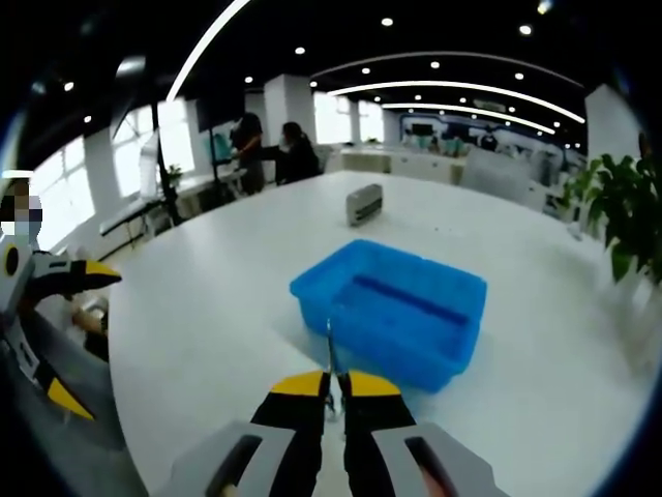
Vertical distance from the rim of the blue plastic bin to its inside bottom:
5.0 cm
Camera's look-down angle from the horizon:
28 deg
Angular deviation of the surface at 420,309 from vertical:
83 deg
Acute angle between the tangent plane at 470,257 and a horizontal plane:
0 deg
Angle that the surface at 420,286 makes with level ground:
83 deg
